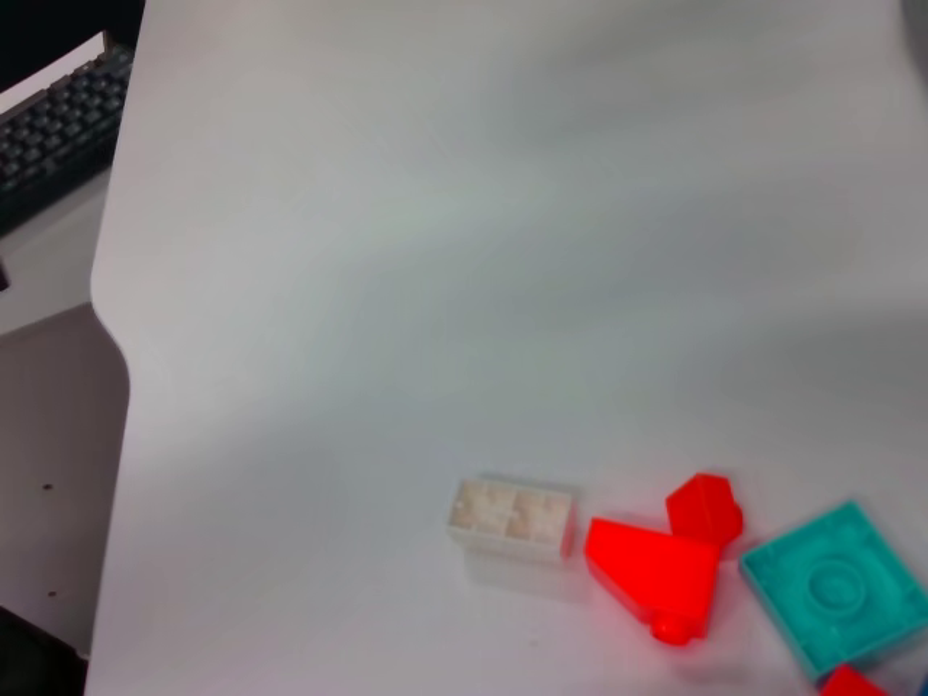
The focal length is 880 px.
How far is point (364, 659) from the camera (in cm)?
22.4
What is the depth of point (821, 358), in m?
0.244
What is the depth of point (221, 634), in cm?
23.7
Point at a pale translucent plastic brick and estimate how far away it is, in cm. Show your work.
Position in the image: (514, 521)
Opposite edges: (451, 511), (573, 529)
Apparent size = √((573 − 451)² + (529 − 511)²) = 123 px
True size ≈ 3.2 cm
Distance = focal length × true size ÷ apparent size = 880 × 3.2 ÷ 123 = 22.9 cm
